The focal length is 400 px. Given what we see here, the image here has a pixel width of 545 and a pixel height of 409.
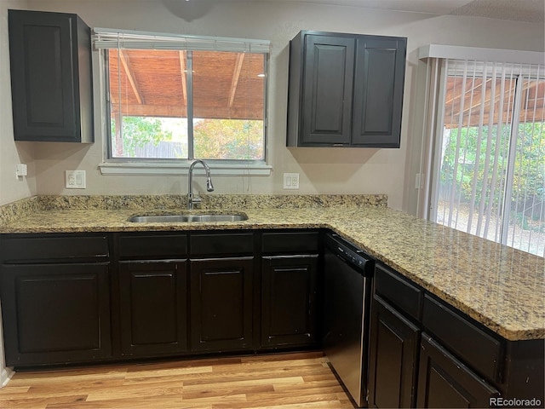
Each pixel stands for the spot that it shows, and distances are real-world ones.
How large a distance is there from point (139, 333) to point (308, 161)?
1670 mm

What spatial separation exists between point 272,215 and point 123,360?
1319 millimetres

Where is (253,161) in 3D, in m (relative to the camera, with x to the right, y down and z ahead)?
(-0.15, -0.33, 3.00)

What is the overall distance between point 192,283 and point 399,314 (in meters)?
1.27

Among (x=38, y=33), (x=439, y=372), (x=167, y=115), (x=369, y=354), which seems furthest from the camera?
(x=167, y=115)

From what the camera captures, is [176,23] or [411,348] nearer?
[411,348]

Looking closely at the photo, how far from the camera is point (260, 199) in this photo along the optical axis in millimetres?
2963

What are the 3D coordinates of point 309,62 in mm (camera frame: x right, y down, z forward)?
(244, -934, 2609)

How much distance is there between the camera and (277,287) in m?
2.50

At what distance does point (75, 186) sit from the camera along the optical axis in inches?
109

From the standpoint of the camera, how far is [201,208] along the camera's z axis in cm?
288

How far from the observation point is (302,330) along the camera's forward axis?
2570mm

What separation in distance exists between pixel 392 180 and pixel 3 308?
2.74m

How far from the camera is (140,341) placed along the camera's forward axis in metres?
2.39

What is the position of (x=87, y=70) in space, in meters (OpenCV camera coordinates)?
(-1.22, -0.88, 2.61)

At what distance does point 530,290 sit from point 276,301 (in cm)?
149

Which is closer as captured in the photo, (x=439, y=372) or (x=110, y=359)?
(x=439, y=372)

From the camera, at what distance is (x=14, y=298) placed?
7.35 ft

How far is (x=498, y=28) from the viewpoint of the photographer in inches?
121

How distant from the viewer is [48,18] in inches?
92.3

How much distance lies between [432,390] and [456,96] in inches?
90.7

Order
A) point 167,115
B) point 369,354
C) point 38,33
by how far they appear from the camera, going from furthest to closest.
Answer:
point 167,115 → point 38,33 → point 369,354
